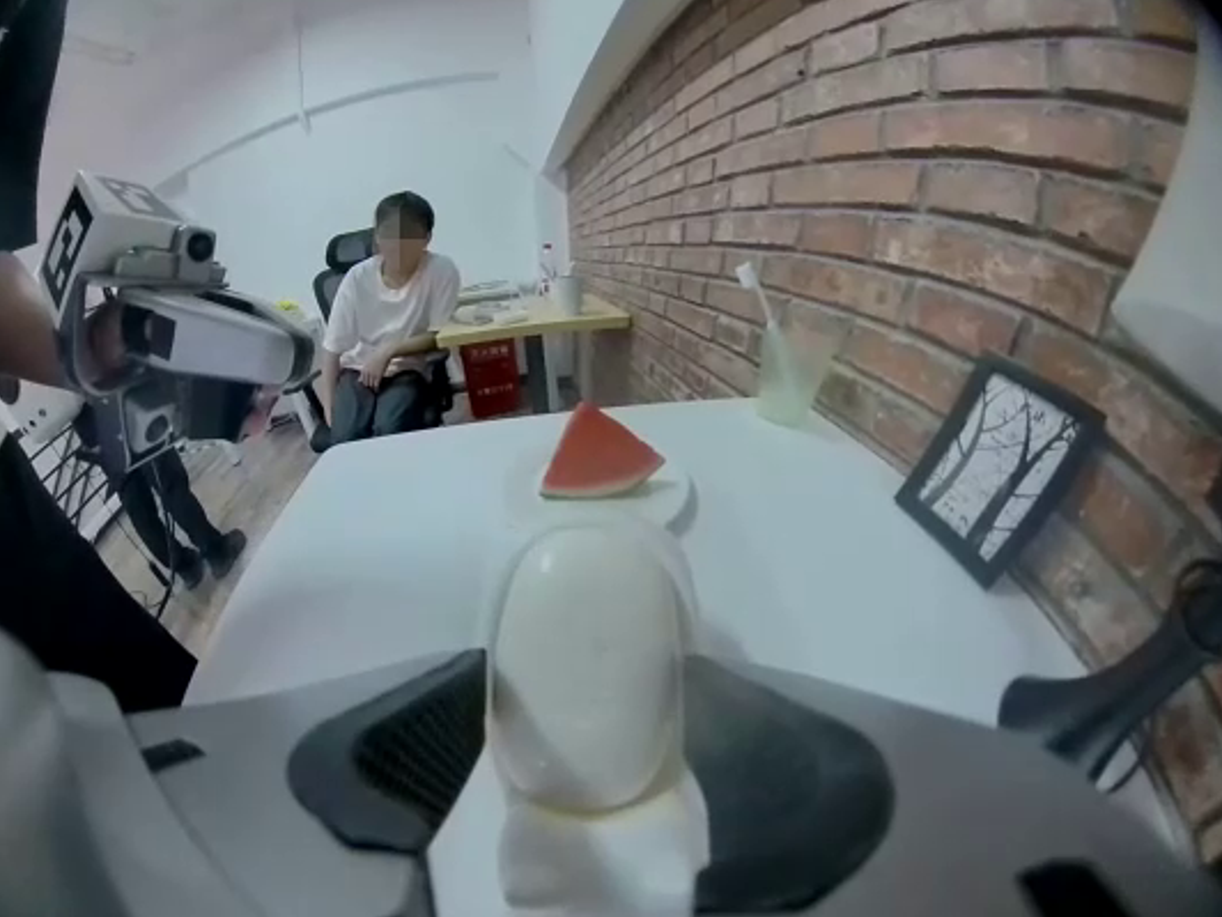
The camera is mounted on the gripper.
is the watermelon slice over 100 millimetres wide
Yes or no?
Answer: No
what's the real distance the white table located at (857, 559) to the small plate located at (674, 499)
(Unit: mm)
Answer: About 140 millimetres
